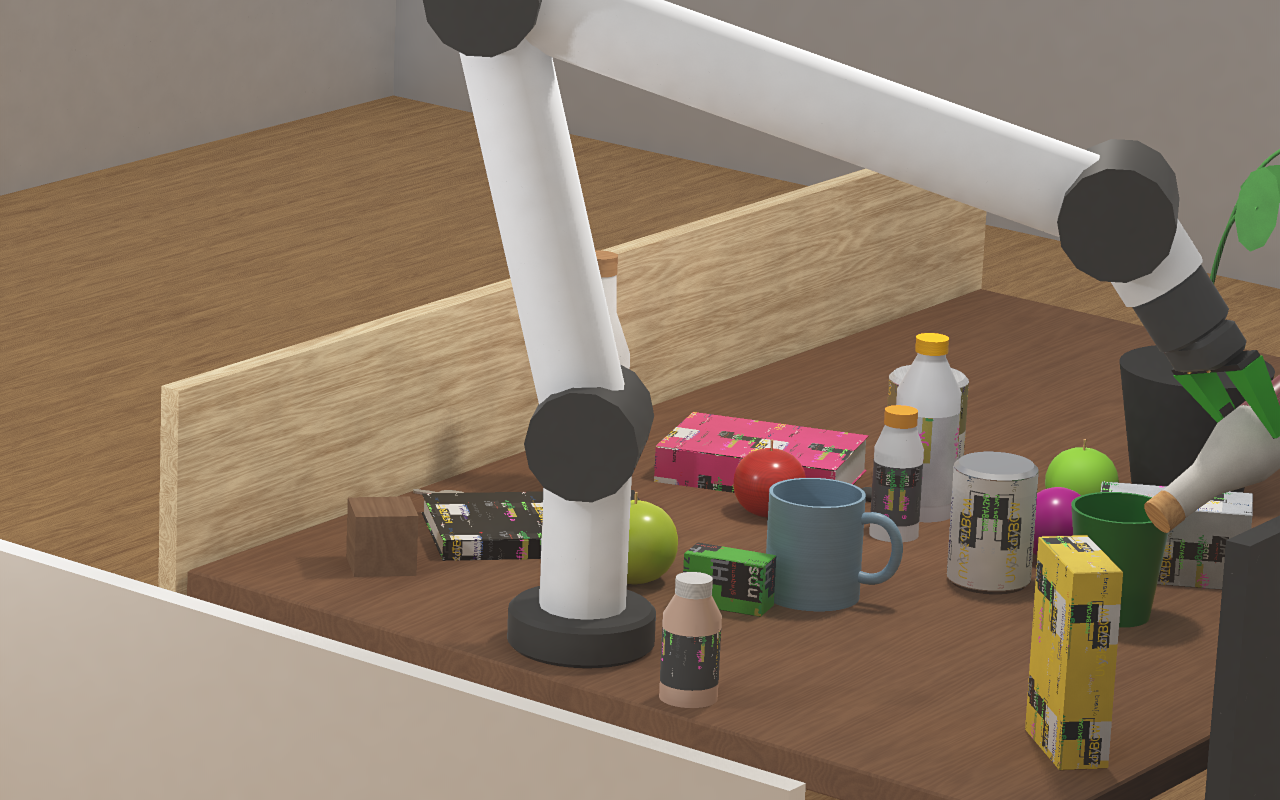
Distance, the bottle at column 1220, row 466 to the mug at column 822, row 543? Around 0.41 m, point to point.
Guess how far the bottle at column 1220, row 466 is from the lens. The bottle at column 1220, row 466 sits about 3.90 m away.
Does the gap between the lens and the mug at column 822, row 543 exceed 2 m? Yes.
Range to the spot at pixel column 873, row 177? It's about 4.99 m away.
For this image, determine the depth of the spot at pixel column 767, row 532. 4.19 m from the camera.
